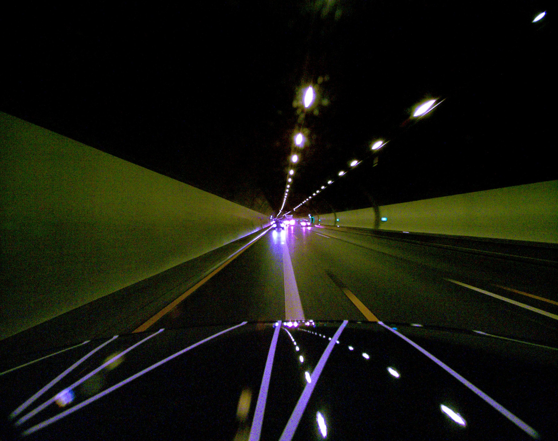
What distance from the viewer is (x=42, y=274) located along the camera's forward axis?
3.09 metres

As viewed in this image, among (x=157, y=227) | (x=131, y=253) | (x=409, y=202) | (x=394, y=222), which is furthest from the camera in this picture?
(x=394, y=222)

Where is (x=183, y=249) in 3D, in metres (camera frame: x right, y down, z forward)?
(-3.66, 1.01, 7.45)

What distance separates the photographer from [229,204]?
1408cm

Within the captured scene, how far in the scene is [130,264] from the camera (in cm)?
485

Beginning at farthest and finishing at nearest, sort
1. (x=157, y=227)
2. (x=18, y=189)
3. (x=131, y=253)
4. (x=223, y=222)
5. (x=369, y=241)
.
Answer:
(x=369, y=241) > (x=223, y=222) > (x=157, y=227) > (x=131, y=253) > (x=18, y=189)

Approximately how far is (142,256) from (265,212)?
3818cm

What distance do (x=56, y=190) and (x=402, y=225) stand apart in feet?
79.9

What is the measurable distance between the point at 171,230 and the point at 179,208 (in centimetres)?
97

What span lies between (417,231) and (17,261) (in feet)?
75.0

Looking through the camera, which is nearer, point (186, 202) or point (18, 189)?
point (18, 189)

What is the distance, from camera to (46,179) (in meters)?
3.21

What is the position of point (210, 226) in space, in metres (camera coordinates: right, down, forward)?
(-3.78, 0.20, 10.62)

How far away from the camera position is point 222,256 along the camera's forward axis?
8975mm

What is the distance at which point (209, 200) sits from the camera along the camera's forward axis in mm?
10210

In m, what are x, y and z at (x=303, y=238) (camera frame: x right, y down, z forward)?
(2.14, 1.47, 18.27)

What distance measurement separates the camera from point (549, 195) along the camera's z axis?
9333mm

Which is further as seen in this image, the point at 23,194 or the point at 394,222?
the point at 394,222

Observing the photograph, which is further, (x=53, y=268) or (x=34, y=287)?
(x=53, y=268)

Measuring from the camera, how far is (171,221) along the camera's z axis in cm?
693

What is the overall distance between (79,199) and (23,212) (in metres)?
0.87

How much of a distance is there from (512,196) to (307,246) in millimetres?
11572

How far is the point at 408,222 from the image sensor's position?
19.8 meters
